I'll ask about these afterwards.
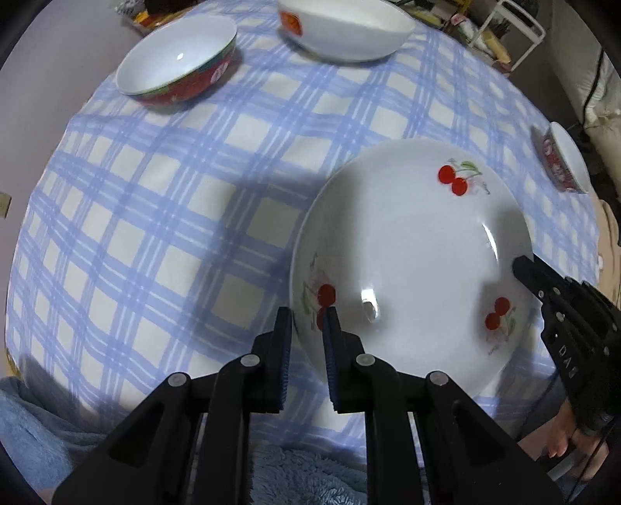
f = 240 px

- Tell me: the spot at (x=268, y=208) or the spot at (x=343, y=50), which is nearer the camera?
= spot at (x=268, y=208)
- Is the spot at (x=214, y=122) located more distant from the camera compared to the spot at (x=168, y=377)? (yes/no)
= yes
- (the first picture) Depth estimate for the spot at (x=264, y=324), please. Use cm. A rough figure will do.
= 14
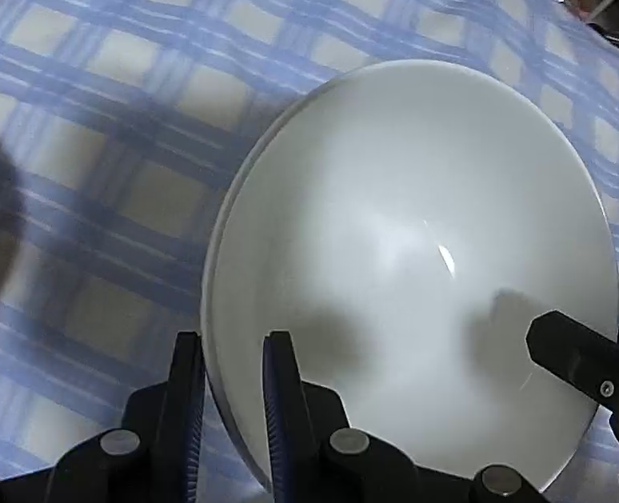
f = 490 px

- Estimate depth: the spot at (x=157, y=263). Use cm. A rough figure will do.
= 20
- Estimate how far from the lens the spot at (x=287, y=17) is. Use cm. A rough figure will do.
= 24
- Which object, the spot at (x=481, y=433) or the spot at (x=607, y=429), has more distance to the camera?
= spot at (x=607, y=429)
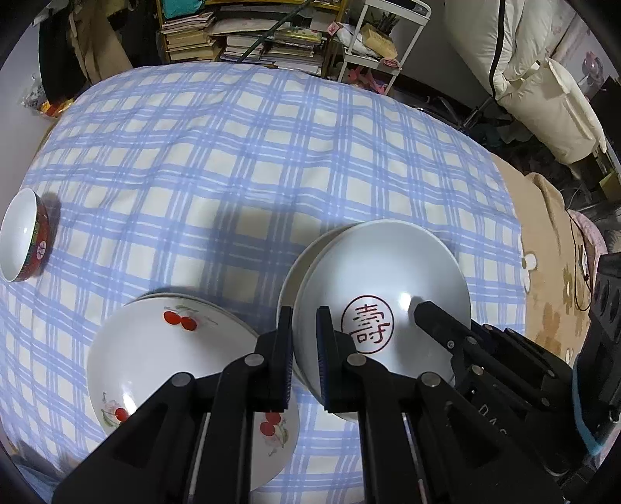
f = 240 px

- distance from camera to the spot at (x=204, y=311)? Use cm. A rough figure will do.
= 16
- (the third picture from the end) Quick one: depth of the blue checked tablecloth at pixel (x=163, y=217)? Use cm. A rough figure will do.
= 15
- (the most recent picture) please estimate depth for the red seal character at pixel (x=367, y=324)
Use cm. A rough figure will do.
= 15
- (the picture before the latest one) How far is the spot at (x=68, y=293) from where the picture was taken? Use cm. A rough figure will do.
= 18
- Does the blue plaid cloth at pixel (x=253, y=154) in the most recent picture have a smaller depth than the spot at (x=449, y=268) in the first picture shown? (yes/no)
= no
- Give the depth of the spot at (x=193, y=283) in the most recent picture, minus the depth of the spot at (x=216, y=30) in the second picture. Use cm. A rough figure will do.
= -4
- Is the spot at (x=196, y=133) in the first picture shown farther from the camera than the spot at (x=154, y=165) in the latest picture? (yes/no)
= no
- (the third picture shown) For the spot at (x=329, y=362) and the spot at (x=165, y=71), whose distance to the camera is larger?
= spot at (x=165, y=71)
